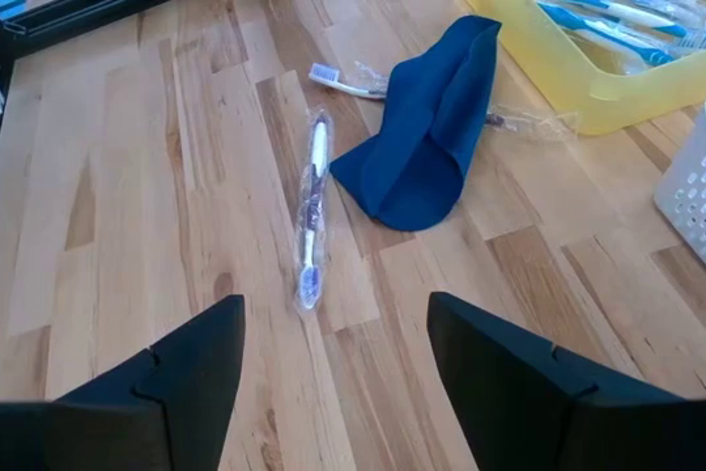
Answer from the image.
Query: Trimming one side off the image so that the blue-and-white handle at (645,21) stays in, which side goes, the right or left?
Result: left
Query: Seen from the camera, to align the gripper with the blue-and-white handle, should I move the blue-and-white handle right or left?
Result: left
